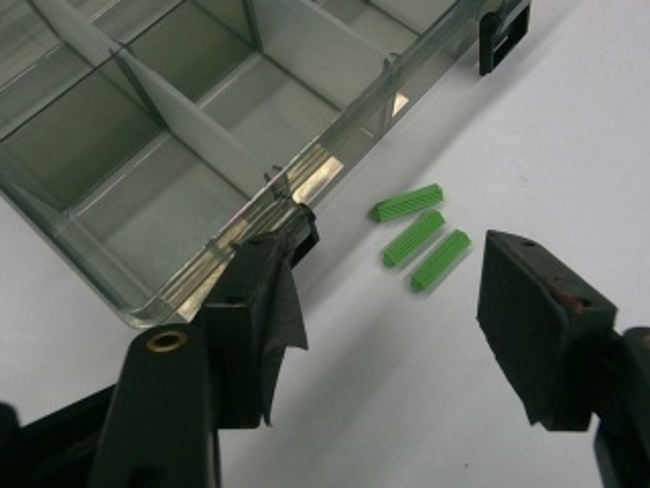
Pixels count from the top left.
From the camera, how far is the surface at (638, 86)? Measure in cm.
16.9 centimeters.
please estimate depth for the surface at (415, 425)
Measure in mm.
133 millimeters.
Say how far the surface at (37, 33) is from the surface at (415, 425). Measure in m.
0.208 meters.
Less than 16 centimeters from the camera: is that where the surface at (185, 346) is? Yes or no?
Yes.
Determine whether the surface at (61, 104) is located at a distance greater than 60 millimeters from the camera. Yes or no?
Yes.
